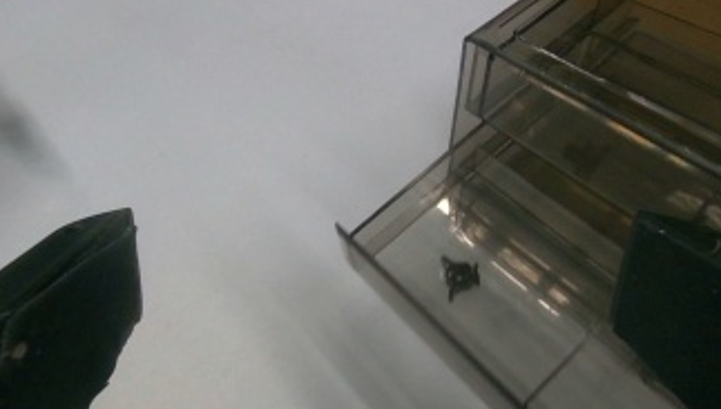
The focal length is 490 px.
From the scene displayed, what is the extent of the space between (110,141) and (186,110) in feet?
0.16

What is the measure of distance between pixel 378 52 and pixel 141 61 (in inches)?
6.41

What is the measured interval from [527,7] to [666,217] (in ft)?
0.34

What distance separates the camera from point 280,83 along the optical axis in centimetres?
30.0

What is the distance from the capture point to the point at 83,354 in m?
0.07

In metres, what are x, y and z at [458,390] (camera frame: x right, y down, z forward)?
(0.039, 0.074, 0.196)

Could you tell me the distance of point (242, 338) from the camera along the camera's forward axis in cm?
21.2

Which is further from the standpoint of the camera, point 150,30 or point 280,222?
point 150,30

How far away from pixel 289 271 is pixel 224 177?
0.07 metres

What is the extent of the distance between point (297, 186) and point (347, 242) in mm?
96

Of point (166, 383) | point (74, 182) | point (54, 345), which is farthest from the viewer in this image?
point (74, 182)

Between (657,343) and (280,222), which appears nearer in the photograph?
(657,343)

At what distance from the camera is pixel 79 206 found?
25.8 cm

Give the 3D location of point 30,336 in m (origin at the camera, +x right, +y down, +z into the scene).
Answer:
(-0.041, 0.016, 0.057)

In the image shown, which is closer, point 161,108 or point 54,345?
point 54,345

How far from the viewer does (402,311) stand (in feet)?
0.55

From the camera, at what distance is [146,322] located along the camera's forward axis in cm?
21.8

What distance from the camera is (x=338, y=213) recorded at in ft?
0.80

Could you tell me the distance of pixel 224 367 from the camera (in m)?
0.20

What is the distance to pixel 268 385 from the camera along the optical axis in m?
0.20

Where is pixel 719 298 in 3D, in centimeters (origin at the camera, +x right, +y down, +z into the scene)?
(5.1, 1.3, 7.2)

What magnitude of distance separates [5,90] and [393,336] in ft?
1.03

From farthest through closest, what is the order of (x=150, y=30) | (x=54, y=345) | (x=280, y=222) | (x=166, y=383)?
1. (x=150, y=30)
2. (x=280, y=222)
3. (x=166, y=383)
4. (x=54, y=345)
